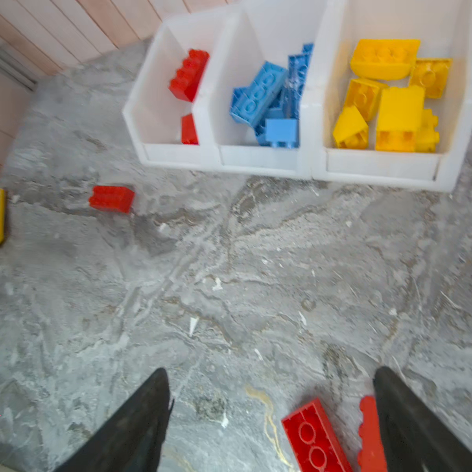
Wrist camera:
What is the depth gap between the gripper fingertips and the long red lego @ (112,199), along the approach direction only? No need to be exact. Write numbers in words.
Twenty-nine centimetres.
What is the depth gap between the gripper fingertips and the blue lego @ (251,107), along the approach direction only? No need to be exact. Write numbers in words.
Twenty-five centimetres.
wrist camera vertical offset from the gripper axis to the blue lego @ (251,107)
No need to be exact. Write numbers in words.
Seven centimetres up.
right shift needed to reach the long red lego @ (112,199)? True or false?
False.
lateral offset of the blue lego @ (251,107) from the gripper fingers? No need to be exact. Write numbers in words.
Two centimetres left.
